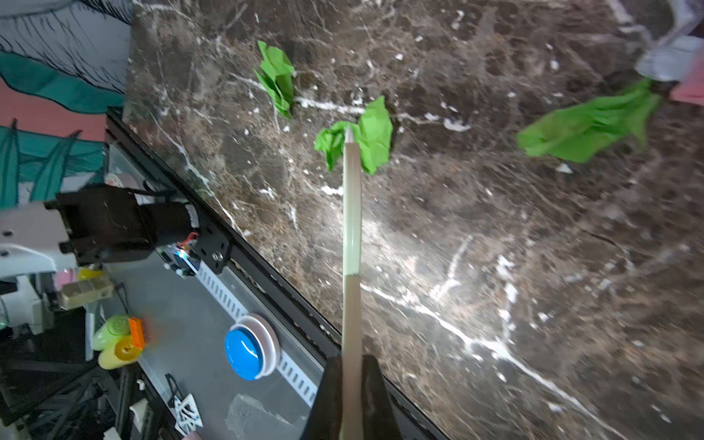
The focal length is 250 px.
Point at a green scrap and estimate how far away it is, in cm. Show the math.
Location: (372, 130)
Edges: (349, 122), (376, 170)
Apparent size = √((376 - 349)² + (170 - 122)²) = 55 px
Physical size ≈ 5.2 cm
Distance = focal length · physical size / apparent size = 250 · 5.2 / 55 = 23.6 cm
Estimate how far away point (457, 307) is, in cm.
23.6
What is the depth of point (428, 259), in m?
0.24
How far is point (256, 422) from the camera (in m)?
0.41
